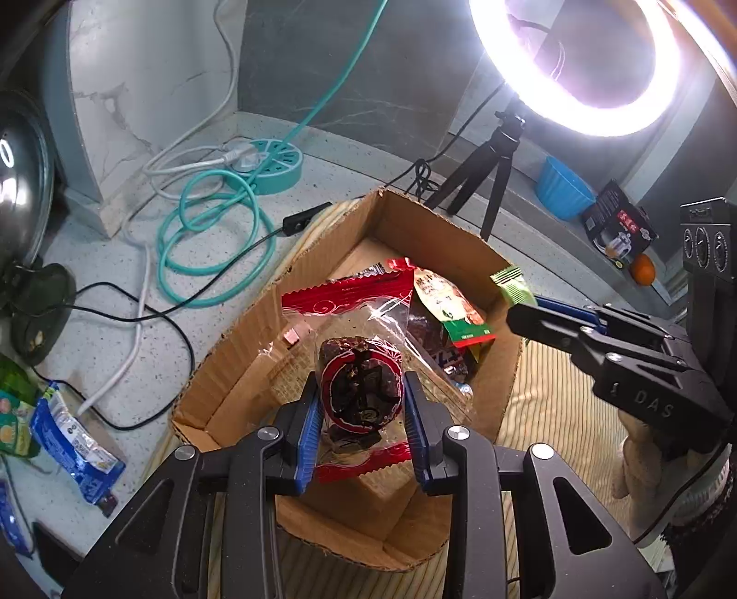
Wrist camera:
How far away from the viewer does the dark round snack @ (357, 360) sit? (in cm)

It's roughly 9.8 cm from the lens.

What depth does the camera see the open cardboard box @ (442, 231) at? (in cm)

Depth: 25.2 cm.

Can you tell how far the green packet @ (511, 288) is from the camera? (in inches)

5.9 in.

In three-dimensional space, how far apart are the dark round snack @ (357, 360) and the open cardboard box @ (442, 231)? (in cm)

19.4 cm

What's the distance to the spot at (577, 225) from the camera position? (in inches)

About 15.5 in from the camera.

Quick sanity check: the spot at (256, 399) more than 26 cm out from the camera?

no

